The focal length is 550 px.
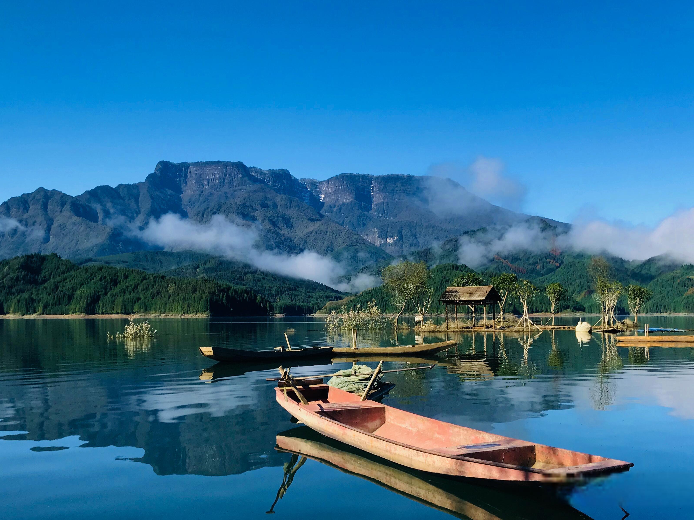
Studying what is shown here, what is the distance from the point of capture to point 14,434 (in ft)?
74.3

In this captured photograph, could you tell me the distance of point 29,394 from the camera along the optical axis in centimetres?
3185

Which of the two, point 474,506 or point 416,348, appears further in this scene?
point 416,348

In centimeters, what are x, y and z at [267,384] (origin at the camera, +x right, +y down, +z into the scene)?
(-537, 842, 3704)

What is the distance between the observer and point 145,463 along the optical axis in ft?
62.0

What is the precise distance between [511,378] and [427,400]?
1143 cm

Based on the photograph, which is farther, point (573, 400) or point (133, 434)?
point (573, 400)

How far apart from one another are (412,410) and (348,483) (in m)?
10.6

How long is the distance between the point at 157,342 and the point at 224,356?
97.8ft

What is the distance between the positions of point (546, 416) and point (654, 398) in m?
9.48

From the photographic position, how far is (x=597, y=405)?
94.6 feet

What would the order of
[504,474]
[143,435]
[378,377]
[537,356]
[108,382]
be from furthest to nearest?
1. [537,356]
2. [108,382]
3. [378,377]
4. [143,435]
5. [504,474]

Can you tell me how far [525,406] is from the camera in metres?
28.3

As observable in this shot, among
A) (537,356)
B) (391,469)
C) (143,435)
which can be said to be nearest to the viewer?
(391,469)

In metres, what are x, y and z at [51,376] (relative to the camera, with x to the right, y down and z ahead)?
(-21.64, 8.58, 39.39)

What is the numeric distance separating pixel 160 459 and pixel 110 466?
1.69 metres

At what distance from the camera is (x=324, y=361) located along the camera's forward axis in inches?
2113

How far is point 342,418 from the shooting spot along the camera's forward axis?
22207 mm

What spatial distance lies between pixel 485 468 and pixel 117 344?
64537 mm

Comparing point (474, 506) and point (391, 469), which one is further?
point (391, 469)

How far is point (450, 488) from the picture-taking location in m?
16.7

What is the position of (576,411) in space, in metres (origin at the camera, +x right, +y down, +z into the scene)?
(10.94, 7.26, 27.05)

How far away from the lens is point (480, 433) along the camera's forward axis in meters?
17.5
